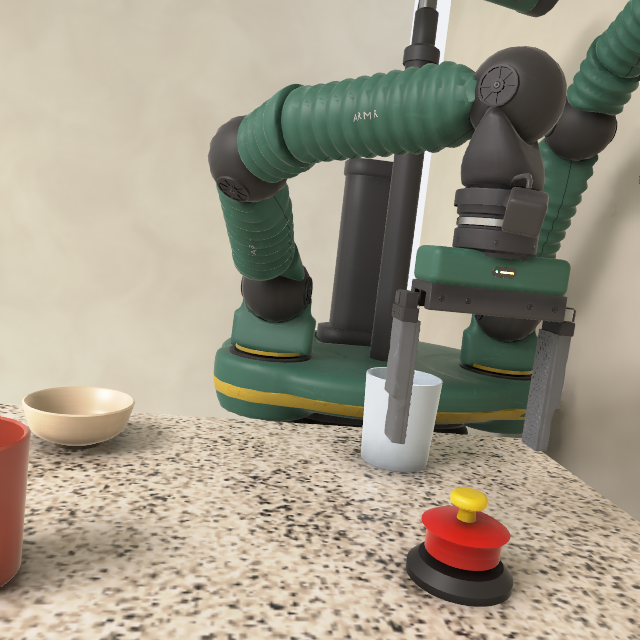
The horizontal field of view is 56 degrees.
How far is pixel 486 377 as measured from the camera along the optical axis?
97.4cm

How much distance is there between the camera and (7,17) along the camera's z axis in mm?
2572

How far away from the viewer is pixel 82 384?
2826 mm

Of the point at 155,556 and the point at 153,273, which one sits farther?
the point at 153,273

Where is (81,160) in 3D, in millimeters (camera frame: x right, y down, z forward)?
(-1059, -708, 2689)

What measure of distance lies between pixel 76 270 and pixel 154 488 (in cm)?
242.4

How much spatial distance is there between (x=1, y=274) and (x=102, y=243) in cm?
46.4

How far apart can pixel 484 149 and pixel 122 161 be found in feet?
8.37

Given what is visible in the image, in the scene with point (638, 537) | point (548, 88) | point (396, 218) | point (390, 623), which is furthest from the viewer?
point (396, 218)

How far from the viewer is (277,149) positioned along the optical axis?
57.3 cm

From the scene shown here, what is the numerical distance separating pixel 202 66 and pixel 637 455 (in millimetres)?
2462

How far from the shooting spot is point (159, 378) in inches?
112.92

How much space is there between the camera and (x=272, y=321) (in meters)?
0.97

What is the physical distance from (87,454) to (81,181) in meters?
2.37

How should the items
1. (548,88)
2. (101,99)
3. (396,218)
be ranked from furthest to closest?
(101,99) → (396,218) → (548,88)

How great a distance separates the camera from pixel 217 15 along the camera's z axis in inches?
105.36

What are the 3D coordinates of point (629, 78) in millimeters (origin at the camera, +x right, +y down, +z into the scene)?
(391, -305, 765)

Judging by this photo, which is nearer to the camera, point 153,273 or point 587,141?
point 587,141

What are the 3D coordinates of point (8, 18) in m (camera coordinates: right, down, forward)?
(-1.323, -1.281, 2.573)

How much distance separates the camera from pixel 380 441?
663mm

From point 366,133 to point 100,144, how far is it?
2.48 meters

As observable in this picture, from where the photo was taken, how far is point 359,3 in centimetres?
274.5
